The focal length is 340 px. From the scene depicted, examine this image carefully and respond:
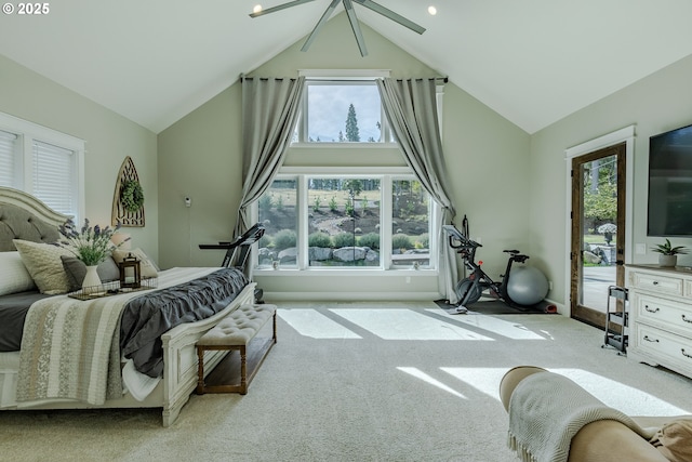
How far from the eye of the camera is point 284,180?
615 centimetres

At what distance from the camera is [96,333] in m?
2.19

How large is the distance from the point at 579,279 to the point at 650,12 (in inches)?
125

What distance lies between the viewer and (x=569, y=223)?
4961 millimetres

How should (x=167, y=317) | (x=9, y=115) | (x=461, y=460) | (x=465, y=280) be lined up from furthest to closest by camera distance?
1. (x=465, y=280)
2. (x=9, y=115)
3. (x=167, y=317)
4. (x=461, y=460)

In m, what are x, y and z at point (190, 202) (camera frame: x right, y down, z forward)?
(-2.70, -0.49, 5.99)

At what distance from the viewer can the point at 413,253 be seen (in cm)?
616

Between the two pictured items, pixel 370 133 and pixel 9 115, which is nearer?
pixel 9 115

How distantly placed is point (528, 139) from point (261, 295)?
5.30 meters

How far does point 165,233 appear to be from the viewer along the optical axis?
6.03 meters

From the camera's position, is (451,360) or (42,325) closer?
(42,325)

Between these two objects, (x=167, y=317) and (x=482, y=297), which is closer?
(x=167, y=317)

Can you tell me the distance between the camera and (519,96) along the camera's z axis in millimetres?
5262

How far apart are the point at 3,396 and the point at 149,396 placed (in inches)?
35.7

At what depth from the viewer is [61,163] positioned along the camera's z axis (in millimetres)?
4016

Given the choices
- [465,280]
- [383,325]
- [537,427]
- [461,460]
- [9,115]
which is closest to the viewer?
[537,427]

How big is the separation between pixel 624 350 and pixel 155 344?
4.36m

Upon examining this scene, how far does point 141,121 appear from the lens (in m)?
5.44

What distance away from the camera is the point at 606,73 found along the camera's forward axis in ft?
13.0

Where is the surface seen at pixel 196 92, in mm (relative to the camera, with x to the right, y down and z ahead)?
(-2408, -2226, 5547)

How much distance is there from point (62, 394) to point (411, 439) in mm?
2241

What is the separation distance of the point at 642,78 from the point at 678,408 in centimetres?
330

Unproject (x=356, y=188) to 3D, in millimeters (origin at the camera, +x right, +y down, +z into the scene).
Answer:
(184, -756, 6184)
